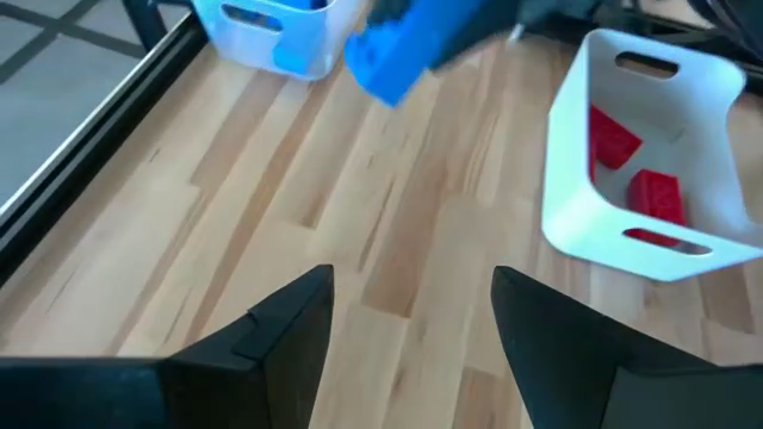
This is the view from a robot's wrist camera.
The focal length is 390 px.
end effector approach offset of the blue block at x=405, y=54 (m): 0.109
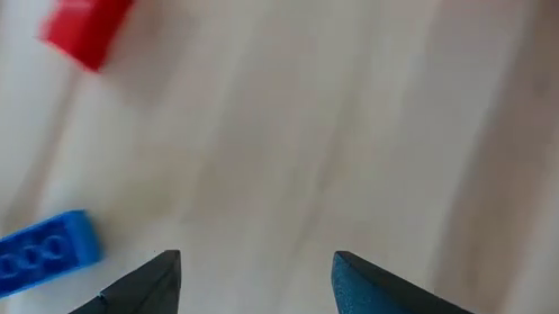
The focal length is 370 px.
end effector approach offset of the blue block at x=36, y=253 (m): 0.087
